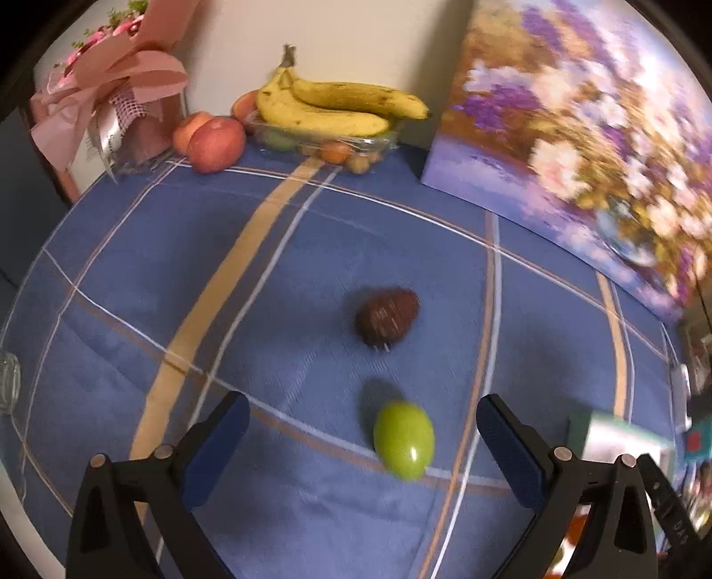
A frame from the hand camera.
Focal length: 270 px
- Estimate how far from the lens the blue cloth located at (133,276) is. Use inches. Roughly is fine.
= 8
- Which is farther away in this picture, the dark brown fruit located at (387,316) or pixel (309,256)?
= pixel (309,256)
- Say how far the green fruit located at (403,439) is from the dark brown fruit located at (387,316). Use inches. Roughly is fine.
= 3
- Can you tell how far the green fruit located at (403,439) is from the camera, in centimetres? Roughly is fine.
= 14
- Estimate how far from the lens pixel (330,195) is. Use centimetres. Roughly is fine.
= 26
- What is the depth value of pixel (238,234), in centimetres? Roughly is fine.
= 23
